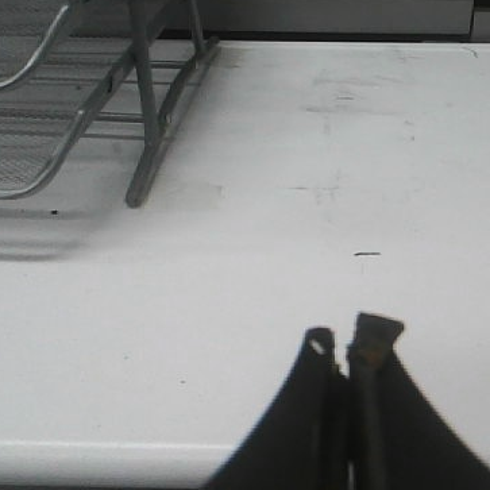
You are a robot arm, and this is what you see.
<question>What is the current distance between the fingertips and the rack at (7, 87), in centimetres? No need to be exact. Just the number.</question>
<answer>29</answer>
